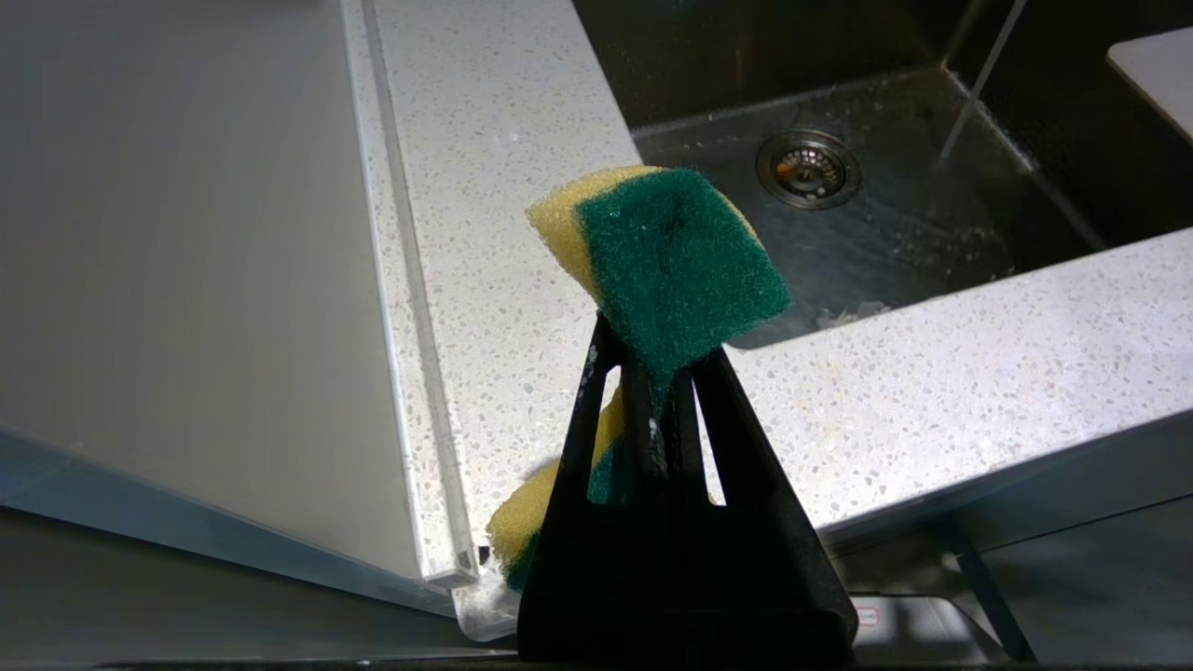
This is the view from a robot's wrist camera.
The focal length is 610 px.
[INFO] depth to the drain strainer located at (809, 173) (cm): 66.9
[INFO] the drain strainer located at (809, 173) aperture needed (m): 0.116
